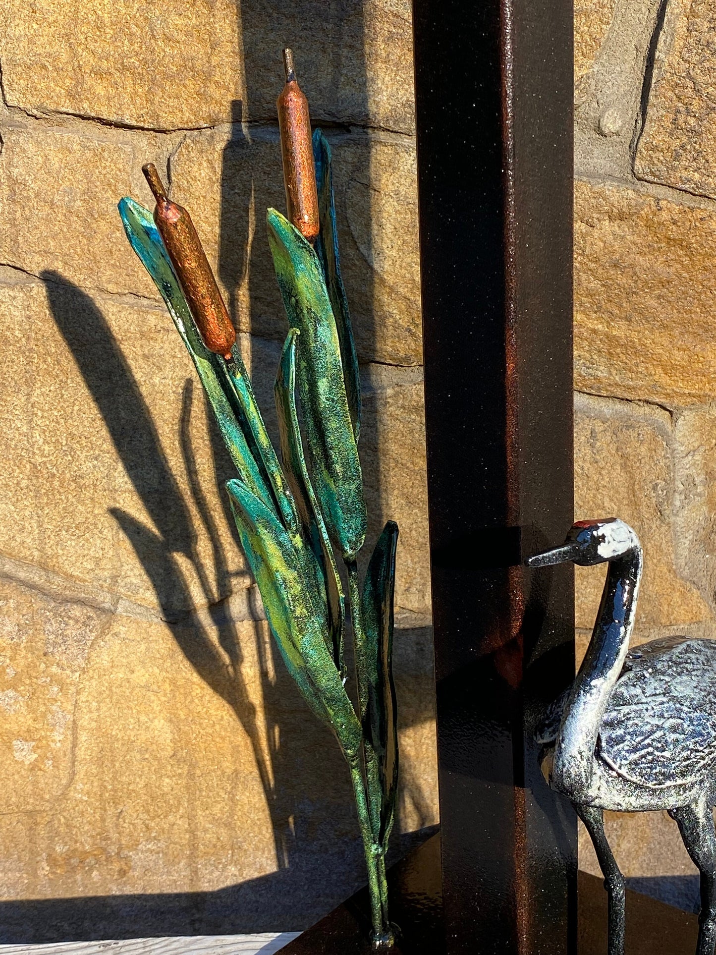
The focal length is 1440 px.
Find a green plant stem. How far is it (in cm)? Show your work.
Position in the image: (368, 775)
Edge pixels: (351, 561), (380, 944)
Size in pixels = √((380 - 351)² + (944 - 561)²) = 384 px
Actual size ≈ 20.8 cm
Distance from the camera = focal length × actual size / size in pixels = 1440 × 20.8 / 384 = 78.0 cm
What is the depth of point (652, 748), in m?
0.692
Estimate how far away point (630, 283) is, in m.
0.828
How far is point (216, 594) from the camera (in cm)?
89.6
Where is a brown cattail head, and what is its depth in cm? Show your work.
Position in the image: (191, 267)
Edge pixels: (149, 162), (229, 357)
Size in pixels = √((229 - 149)² + (357 - 162)²) = 211 px
Actual size ≈ 9.8 cm
Distance from the camera = focal length × actual size / size in pixels = 1440 × 9.8 / 211 = 66.9 cm
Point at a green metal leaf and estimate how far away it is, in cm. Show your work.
Position in the image: (322, 387)
Edge pixels: (273, 209), (353, 556)
Size in pixels = √((353 - 273)² + (556 - 209)²) = 356 px
Actual size ≈ 17.6 cm
Distance from the camera = focal length × actual size / size in pixels = 1440 × 17.6 / 356 = 71.2 cm
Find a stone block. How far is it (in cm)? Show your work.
Position in the image: (397, 478)
Edge pixels: (384, 366), (413, 618)
Size in pixels = √((413 - 384)² + (618 - 366)²) = 254 px
Actual size ≈ 15.4 cm
Distance from the camera = focal length × actual size / size in pixels = 1440 × 15.4 / 254 = 87.3 cm
